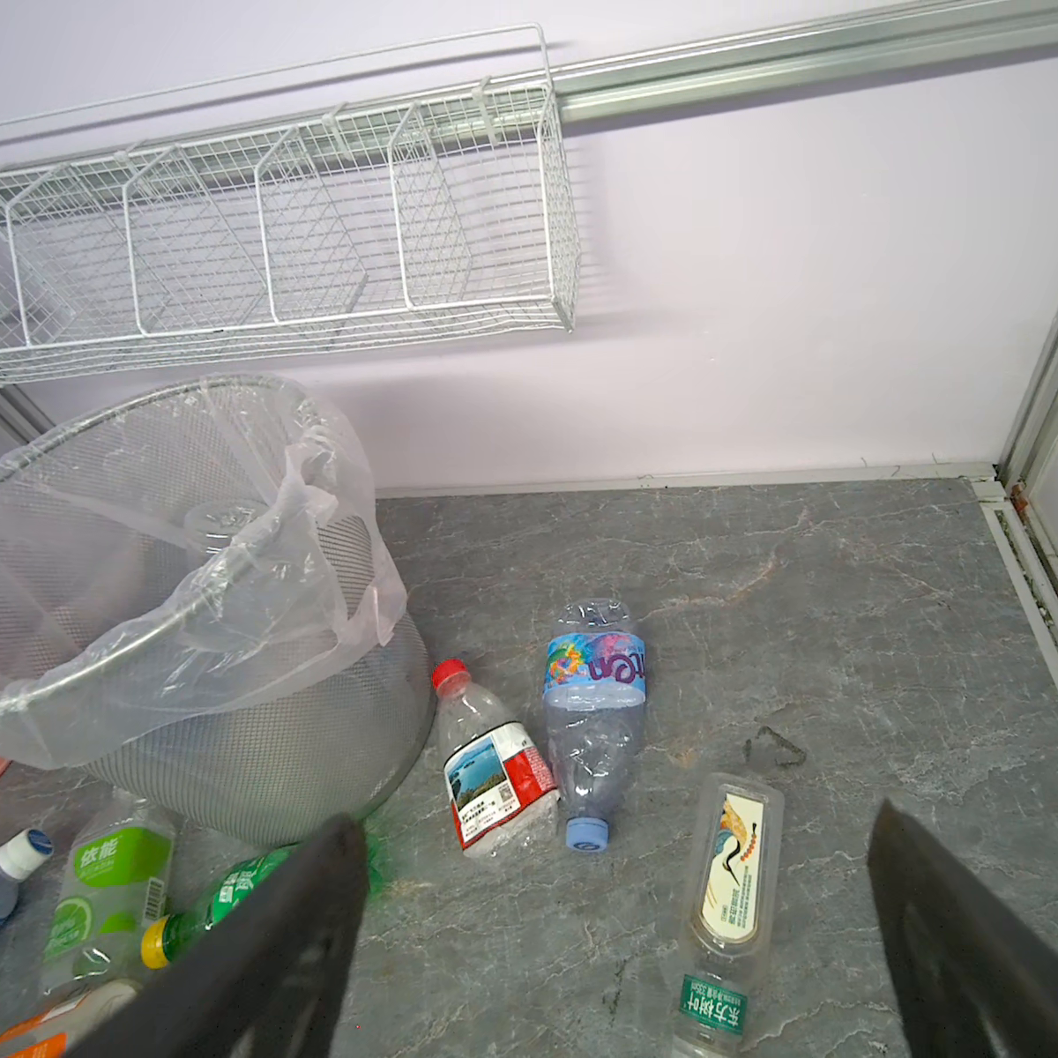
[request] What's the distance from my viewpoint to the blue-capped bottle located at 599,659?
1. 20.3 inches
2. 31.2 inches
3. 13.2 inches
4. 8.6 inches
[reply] 1
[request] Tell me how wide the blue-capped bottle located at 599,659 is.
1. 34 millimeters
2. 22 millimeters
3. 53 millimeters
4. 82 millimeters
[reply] 4
